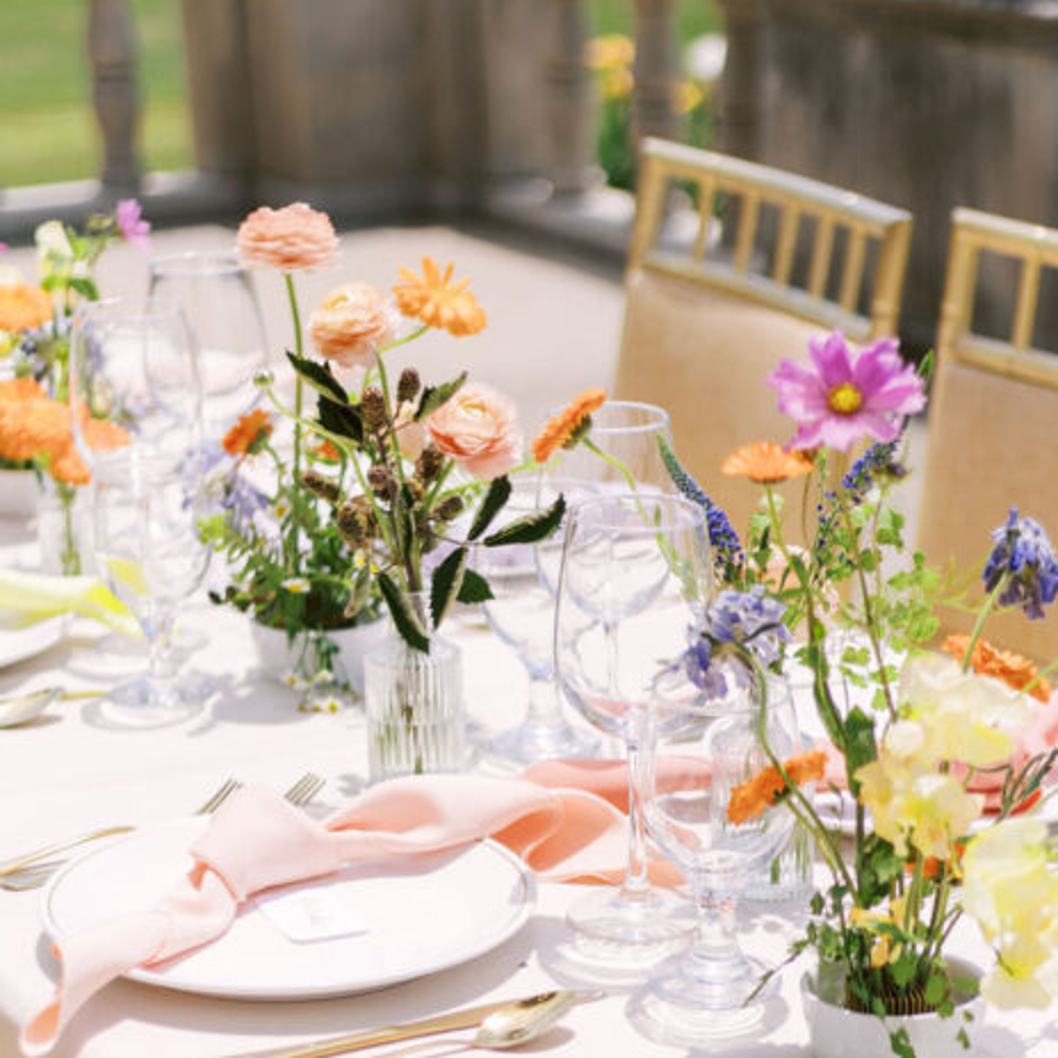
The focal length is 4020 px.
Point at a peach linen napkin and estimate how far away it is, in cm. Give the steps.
Location: (359, 831)
Edge pixels: (60, 947), (623, 774)
Span in pixels = sqrt((623 - 60)^2 + (947 - 774)^2) = 589 px
Actual span ≈ 32.0 cm
Distance = focal length * actual span / span in pixels = 4020 * 32.0 / 589 = 218.4 cm
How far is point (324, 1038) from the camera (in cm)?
198.6
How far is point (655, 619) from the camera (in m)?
2.133
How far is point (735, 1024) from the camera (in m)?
1.999
